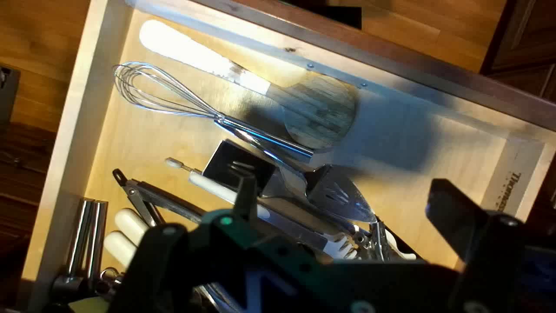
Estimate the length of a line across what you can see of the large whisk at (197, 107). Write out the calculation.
Actual span ≈ 29.2 cm
Opposite edges: (113, 72), (310, 156)
Apparent span = √((310 − 113)² + (156 − 72)²) = 214 px
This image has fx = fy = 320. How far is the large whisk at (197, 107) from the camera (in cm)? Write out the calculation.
Depth = focal length × actual span ÷ apparent span = 320 × 29.2 ÷ 214 = 43.7 cm
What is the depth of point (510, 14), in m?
1.250
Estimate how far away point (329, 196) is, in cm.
46.3
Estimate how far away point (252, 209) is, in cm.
13.5
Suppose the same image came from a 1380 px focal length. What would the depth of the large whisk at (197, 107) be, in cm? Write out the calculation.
Depth = focal length × actual span ÷ apparent span = 1380 × 29.2 ÷ 214 = 188.3 cm
